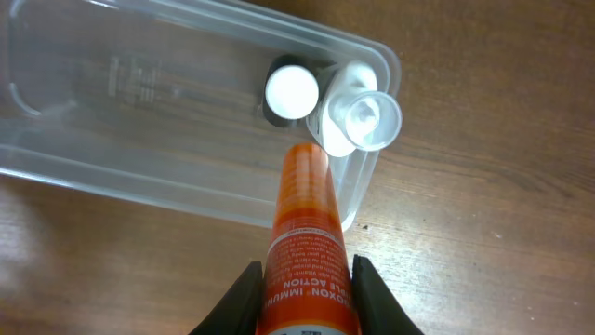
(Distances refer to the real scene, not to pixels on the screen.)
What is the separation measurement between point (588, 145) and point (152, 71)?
1.468ft

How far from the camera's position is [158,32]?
0.867ft

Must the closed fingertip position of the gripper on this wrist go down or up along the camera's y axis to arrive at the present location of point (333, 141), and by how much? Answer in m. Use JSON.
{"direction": "up", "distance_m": 0.051}

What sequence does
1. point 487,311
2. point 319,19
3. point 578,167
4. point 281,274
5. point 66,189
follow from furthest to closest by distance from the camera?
point 487,311, point 578,167, point 66,189, point 319,19, point 281,274

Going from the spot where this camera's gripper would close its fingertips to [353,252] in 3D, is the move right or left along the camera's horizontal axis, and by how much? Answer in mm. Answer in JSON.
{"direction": "right", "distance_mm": 66}

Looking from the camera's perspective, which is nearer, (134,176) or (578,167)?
(134,176)

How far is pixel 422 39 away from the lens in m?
0.278

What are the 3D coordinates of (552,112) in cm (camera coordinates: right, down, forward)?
(26.3, -5.5, 30.5)

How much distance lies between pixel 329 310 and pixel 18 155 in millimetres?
351

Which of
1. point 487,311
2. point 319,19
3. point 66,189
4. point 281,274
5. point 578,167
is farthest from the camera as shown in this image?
point 487,311

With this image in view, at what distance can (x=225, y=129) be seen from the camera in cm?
29.1

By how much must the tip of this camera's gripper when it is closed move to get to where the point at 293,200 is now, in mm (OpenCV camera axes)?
(0, -22, 19)

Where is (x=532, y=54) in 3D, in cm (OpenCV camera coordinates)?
(22.9, -10.8, 28.8)

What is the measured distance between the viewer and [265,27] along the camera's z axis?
0.268 m

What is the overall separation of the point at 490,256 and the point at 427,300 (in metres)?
0.089

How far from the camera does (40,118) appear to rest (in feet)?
0.914

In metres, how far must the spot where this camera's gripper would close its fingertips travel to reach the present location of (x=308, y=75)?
0.116

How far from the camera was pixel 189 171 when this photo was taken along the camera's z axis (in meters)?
0.300

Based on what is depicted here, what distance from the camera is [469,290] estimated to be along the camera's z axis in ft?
1.178

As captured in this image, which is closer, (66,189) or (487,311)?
(66,189)

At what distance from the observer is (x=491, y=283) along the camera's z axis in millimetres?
358

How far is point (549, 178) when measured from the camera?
325 millimetres

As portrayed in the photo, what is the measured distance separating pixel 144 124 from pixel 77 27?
97mm

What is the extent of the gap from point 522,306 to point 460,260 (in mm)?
115

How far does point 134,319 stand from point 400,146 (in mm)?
352

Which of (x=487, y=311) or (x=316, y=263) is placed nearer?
(x=316, y=263)

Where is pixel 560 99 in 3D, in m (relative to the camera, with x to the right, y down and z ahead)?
(0.268, -0.068, 0.302)
